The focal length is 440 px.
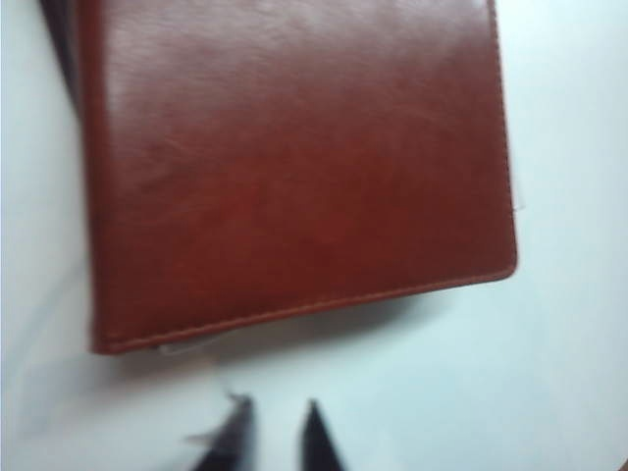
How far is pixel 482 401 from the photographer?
0.23 m

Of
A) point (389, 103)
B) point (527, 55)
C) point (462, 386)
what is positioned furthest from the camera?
point (527, 55)

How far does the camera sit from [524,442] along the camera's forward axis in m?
0.24

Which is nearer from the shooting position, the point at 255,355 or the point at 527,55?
the point at 255,355

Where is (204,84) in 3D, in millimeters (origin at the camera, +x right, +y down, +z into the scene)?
(-30, -39, 114)

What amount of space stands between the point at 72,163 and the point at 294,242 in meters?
0.07

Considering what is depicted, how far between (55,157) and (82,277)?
0.121ft

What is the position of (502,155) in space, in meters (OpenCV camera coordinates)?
(0.069, -0.031, 0.172)

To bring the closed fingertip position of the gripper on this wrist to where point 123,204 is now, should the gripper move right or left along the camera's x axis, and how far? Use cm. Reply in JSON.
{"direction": "left", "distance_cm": 3.7}

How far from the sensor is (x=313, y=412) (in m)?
0.18

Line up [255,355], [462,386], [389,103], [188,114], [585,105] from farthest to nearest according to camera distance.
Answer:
[585,105]
[462,386]
[255,355]
[389,103]
[188,114]

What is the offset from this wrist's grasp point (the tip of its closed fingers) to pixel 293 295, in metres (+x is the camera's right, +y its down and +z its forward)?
(0.001, -0.022, 0.028)

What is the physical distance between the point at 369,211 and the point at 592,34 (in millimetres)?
264

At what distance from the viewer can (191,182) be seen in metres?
0.11

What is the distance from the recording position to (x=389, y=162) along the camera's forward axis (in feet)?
0.47

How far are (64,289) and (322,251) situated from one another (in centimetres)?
7.9

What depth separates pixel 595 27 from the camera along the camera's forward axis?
0.30 metres

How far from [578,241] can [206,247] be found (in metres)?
0.25

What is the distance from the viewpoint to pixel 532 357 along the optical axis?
24.8 centimetres

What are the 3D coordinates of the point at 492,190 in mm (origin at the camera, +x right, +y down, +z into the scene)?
(64, -17, 168)

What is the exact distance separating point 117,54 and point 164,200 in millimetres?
35

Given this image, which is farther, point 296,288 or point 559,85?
point 559,85

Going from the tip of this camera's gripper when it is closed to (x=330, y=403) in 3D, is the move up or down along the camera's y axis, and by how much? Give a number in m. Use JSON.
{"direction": "down", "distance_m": 0.029}

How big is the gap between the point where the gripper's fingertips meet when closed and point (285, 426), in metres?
0.08

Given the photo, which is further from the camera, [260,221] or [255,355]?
[255,355]

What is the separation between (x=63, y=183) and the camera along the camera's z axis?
13.6 centimetres

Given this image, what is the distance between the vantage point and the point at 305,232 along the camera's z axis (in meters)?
0.13
